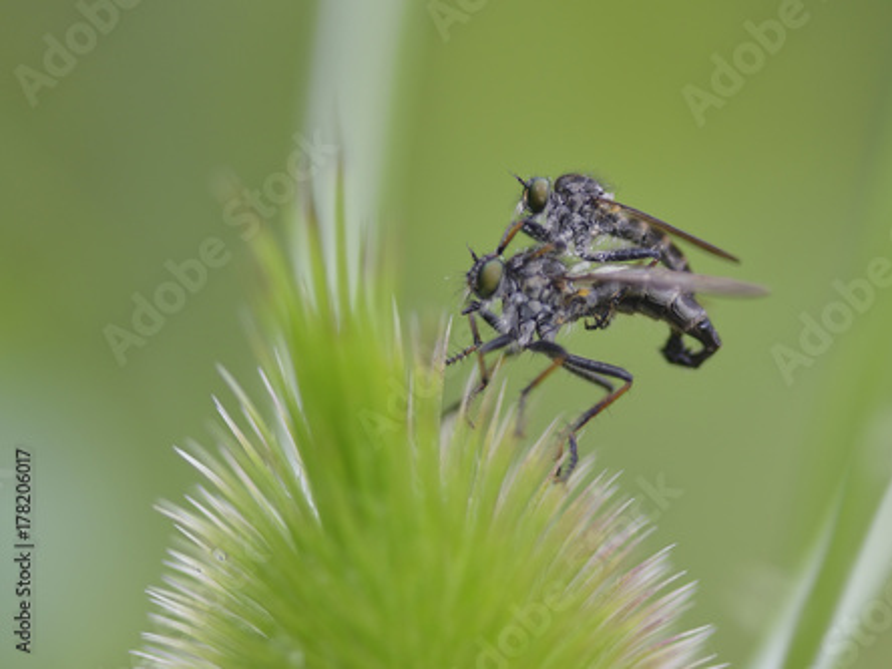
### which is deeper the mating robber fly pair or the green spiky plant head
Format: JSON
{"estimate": "mating robber fly pair"}

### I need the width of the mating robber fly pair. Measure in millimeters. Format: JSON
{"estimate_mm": 18}

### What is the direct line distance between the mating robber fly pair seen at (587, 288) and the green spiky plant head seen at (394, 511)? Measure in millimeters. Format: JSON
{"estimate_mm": 38}

